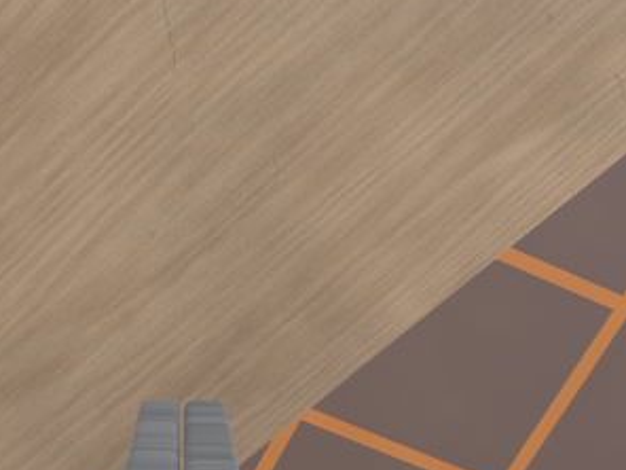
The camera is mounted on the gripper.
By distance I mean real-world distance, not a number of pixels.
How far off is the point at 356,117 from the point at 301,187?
~0.021 m.
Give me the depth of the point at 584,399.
~0.230 m.
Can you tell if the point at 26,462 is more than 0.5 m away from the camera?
No.
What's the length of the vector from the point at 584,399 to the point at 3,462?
~0.148 m.
